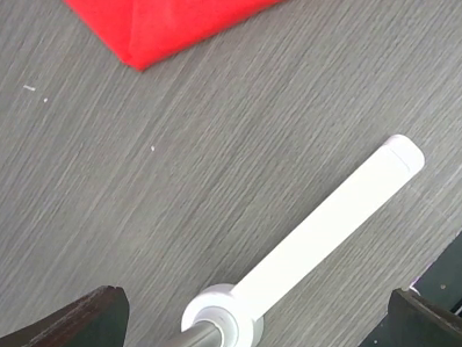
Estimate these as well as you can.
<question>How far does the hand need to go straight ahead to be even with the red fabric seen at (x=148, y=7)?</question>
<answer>Close to 0.245 metres.</answer>
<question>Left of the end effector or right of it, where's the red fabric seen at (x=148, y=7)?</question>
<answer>For the red fabric seen at (x=148, y=7), it's left.</answer>
